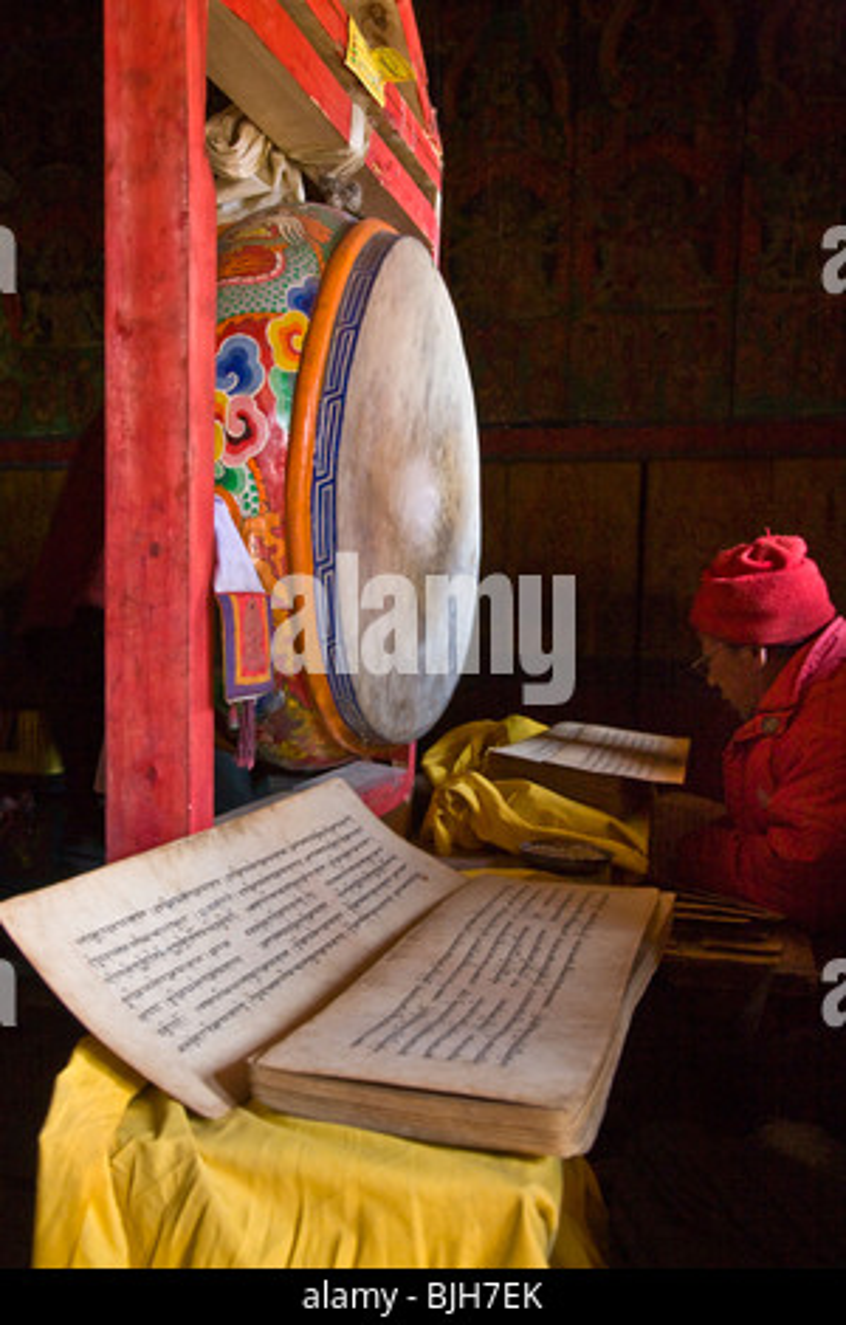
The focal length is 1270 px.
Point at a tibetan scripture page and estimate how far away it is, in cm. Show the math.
Pixel: (483, 1019)
Edge pixels: (269, 1103), (664, 937)
Size in pixels = √((664 - 269)² + (1103 - 937)²) = 428 px
Physical size ≈ 37.0 cm
Depth = focal length · physical size / size in pixels = 1270 · 37.0 / 428 = 109.8 cm
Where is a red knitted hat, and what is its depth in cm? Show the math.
Pixel: (762, 593)
Edge pixels: (692, 607), (824, 584)
Size in pixels = √((824 - 692)² + (607 - 584)²) = 134 px
Physical size ≈ 20.9 cm
Depth = focal length · physical size / size in pixels = 1270 · 20.9 / 134 = 198.1 cm
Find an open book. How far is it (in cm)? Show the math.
Pixel: (596, 765)
Edge pixels: (486, 759), (686, 768)
Size in pixels = √((686 - 486)² + (768 - 759)²) = 200 px
Physical size ≈ 35.5 cm
Depth = focal length · physical size / size in pixels = 1270 · 35.5 / 200 = 225.4 cm
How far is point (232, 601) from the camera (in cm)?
141.4
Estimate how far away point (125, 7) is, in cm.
135.9
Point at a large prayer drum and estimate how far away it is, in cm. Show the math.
Pixel: (345, 477)
Edge pixels: (322, 207), (373, 754)
Size in pixels = √((373 - 322)² + (754 - 207)²) = 549 px
Physical size ≈ 71.5 cm
Depth = focal length · physical size / size in pixels = 1270 · 71.5 / 549 = 165.4 cm
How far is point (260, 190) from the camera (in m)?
1.820
